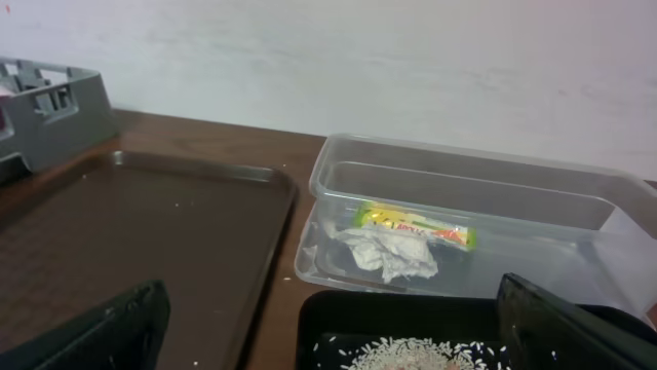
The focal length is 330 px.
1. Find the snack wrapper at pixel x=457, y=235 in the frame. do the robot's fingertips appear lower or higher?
lower
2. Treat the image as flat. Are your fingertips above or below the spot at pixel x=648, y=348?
above
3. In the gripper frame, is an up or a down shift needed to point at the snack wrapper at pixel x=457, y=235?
down
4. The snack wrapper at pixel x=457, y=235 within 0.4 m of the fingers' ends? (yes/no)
yes
